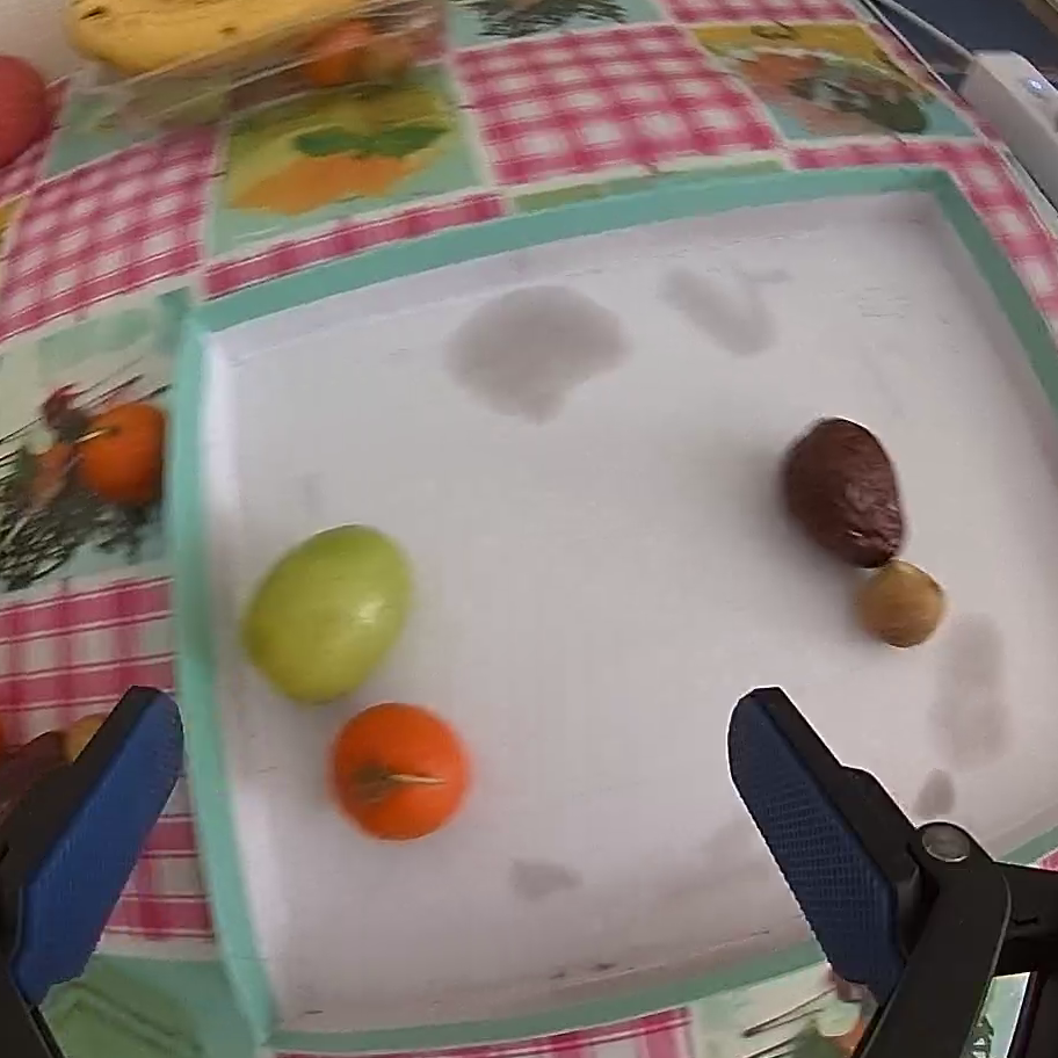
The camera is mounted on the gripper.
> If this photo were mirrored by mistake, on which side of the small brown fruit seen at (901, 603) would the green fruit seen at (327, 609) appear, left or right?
right
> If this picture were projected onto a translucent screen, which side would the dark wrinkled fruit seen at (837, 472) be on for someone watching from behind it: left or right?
left
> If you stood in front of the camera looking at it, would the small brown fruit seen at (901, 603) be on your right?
no
